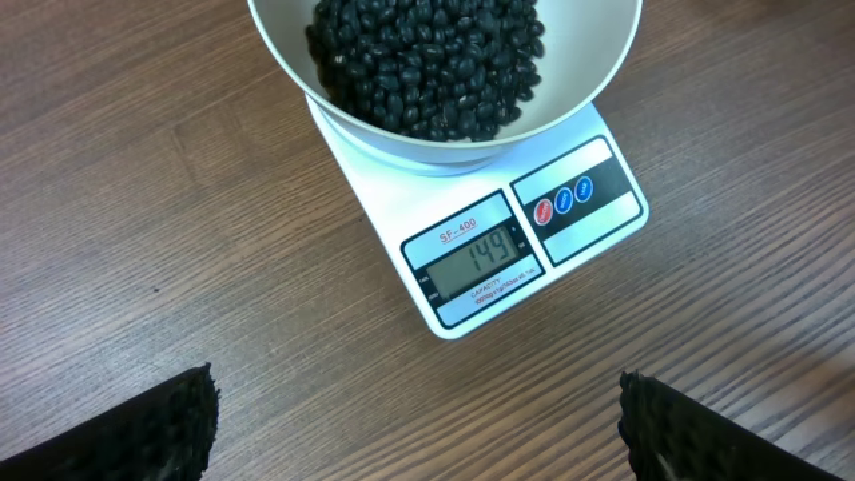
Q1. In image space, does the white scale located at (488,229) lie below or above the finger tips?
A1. above

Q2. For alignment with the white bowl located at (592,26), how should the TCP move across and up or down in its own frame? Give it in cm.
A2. right by 8.0 cm / up by 7.4 cm

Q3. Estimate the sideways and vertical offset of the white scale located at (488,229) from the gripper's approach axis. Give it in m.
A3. right by 0.034 m / down by 0.030 m

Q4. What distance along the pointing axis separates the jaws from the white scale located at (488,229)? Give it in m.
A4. 0.155 m

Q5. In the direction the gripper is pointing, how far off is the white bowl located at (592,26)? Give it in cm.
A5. 16.5 cm

